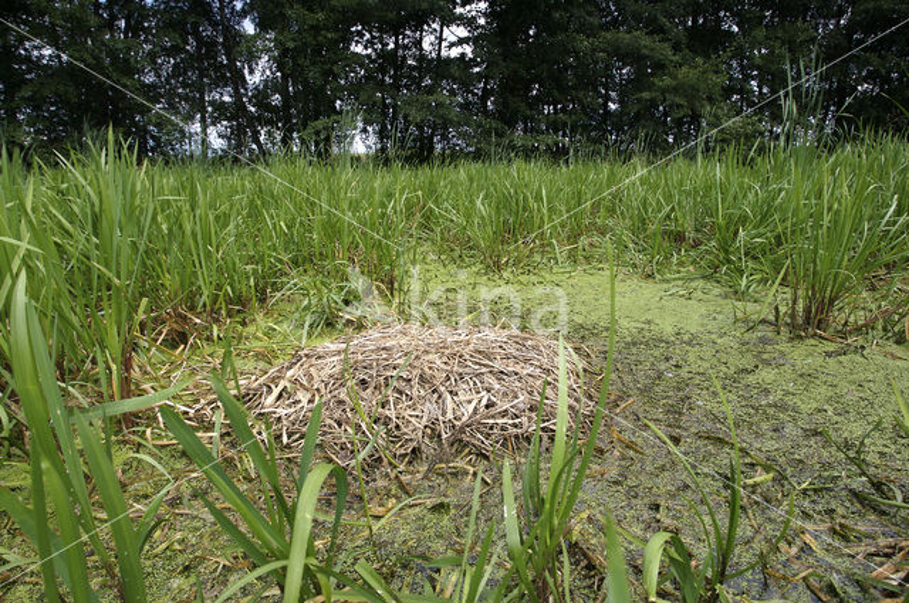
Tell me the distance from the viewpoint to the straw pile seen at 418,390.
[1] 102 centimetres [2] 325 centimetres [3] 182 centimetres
3
